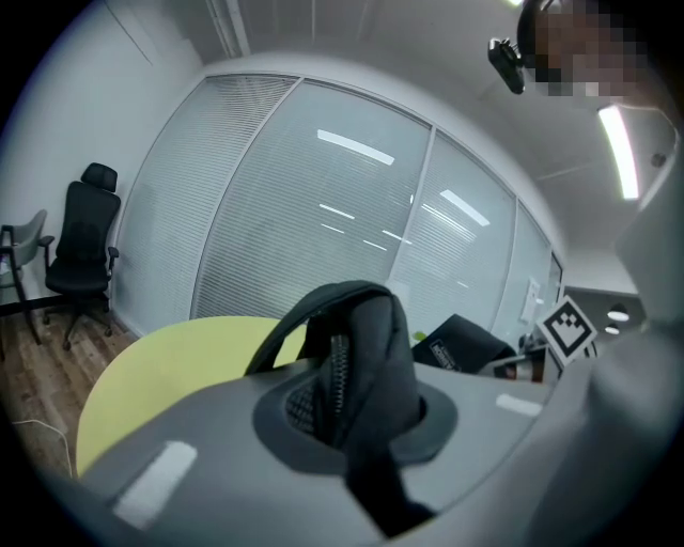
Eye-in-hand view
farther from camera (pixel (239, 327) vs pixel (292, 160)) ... Pixel (292, 160).
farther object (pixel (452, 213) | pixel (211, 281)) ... Pixel (452, 213).
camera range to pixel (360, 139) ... 34.6 in.
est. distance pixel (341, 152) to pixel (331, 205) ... 14.7 in.
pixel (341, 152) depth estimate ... 34.1 in.
